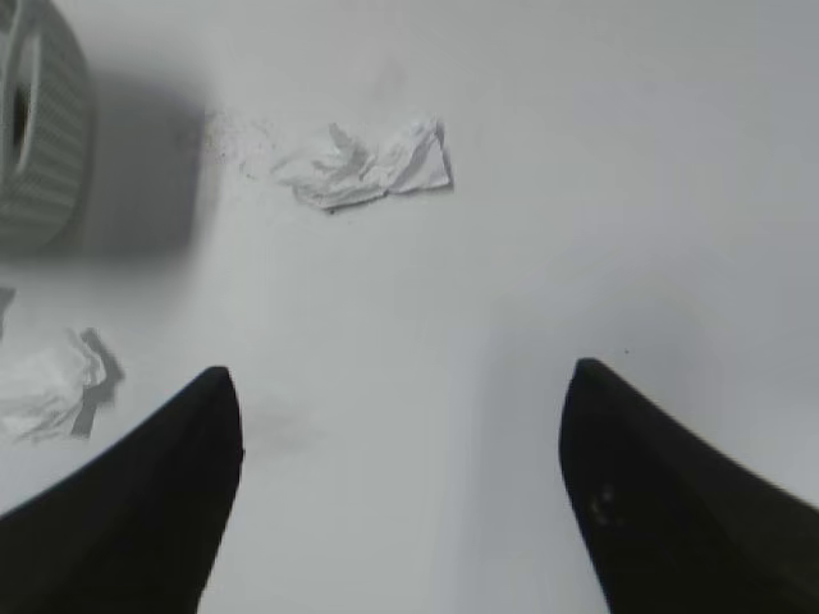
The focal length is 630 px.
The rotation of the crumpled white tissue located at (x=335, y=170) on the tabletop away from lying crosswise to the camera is 11°.
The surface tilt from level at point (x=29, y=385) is 39°.
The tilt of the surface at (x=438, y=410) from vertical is 90°.
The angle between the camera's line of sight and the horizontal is 88°.
